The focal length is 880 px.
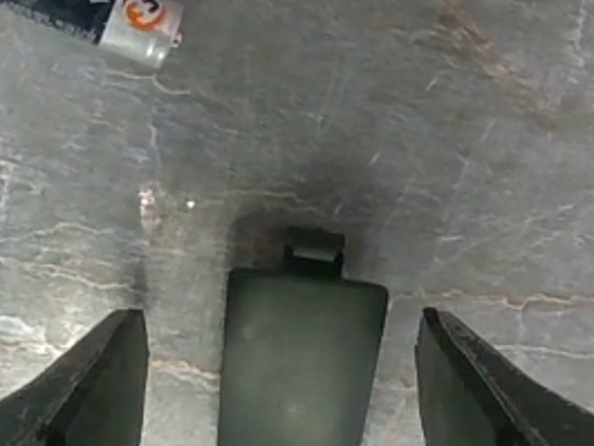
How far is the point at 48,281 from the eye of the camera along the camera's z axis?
151 millimetres

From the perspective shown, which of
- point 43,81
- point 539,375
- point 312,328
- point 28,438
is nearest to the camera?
point 28,438

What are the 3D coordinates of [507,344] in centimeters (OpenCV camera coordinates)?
(4.1, 2.4, 17.1)

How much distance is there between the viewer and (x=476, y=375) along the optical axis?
11.0cm

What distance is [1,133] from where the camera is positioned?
0.135 meters

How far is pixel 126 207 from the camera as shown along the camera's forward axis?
0.144m

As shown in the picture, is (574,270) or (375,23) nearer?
(375,23)

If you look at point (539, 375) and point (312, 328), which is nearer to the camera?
point (312, 328)

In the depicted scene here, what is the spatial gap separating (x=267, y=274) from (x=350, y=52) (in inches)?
1.57

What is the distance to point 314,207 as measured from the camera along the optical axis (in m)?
0.149

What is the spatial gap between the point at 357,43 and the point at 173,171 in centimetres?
3.6

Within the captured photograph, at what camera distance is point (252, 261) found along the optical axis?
0.153m

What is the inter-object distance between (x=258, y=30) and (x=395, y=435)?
9.3 cm

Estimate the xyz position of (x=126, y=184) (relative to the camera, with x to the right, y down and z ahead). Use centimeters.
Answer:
(-2.8, -0.6, 14.2)

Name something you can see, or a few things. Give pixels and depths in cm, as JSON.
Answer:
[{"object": "small dark cover plate", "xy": [301, 370], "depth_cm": 15.6}]

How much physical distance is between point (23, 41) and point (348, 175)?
0.181 ft

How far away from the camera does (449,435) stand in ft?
0.390

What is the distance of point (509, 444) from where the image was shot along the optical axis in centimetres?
8.9
